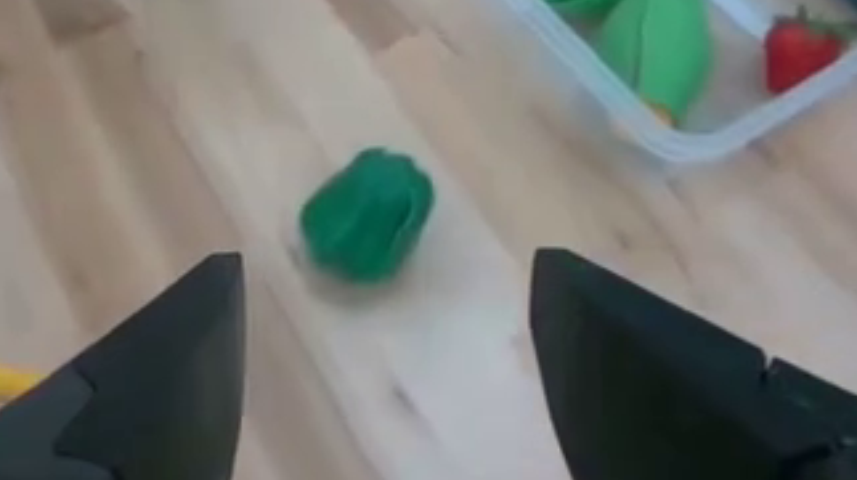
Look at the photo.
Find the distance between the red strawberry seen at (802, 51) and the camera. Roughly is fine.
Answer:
Around 383 millimetres
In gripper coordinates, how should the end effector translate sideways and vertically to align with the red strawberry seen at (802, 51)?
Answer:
Right: 209 millimetres; down: 44 millimetres
